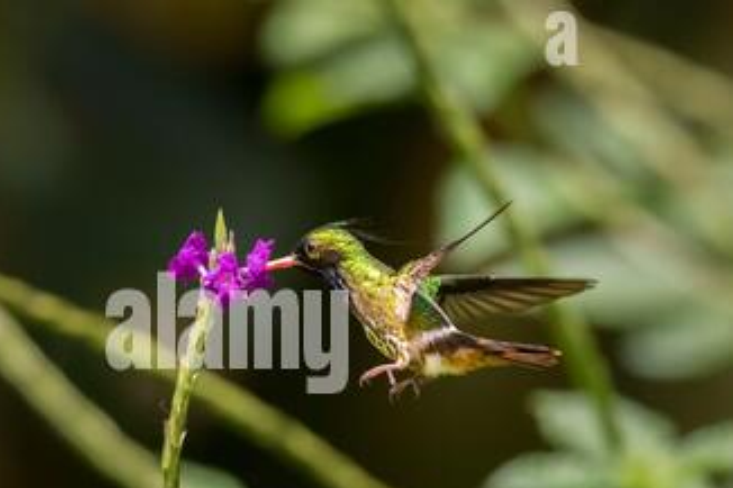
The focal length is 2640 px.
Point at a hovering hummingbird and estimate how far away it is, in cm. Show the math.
Pixel: (426, 306)
Endpoints: (270, 264), (558, 351)
Apparent span = sqrt((558 - 270)**2 + (351 - 264)**2) = 301 px
Actual span ~ 7.3 cm
Depth = focal length * actual span / apparent span = 2640 * 7.3 / 301 = 64.0 cm
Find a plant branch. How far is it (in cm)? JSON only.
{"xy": [174, 468], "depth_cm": 58.8}
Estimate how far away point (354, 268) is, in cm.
64.8
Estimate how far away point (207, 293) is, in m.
0.602
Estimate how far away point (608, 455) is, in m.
0.934
